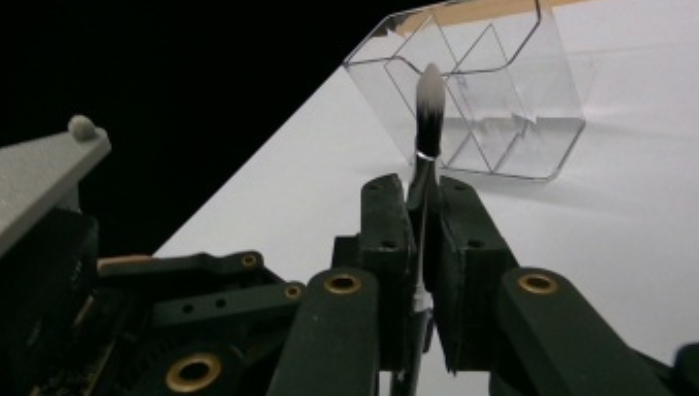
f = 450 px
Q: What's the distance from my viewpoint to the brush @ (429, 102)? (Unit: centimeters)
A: I'd say 9.0 centimeters.
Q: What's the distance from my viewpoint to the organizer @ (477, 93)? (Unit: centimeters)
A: I'd say 24.6 centimeters.
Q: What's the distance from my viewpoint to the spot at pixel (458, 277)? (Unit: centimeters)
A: I'd say 7.8 centimeters.
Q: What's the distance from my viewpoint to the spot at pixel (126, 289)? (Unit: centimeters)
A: I'd say 14.9 centimeters.
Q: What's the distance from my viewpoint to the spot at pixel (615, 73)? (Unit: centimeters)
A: I'd say 30.0 centimeters.
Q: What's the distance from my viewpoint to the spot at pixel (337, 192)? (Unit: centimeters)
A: I'd say 39.3 centimeters.
